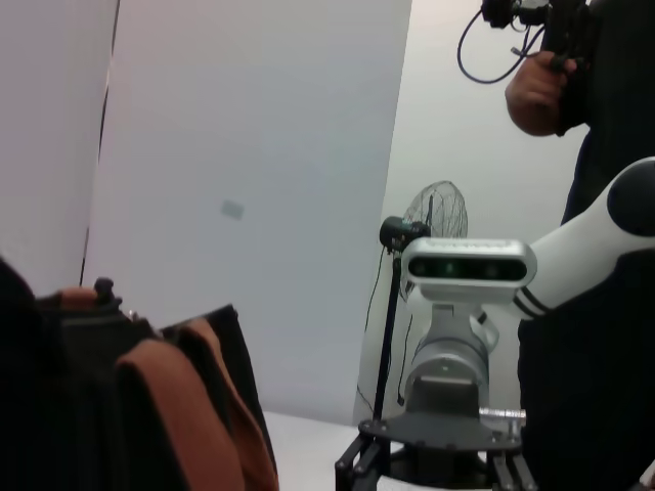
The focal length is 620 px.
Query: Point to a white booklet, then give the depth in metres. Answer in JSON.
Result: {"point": null, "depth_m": null}
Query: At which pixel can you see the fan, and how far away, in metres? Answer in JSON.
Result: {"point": [435, 215], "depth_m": 2.57}
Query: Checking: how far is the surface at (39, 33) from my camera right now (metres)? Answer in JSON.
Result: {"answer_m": 0.72}
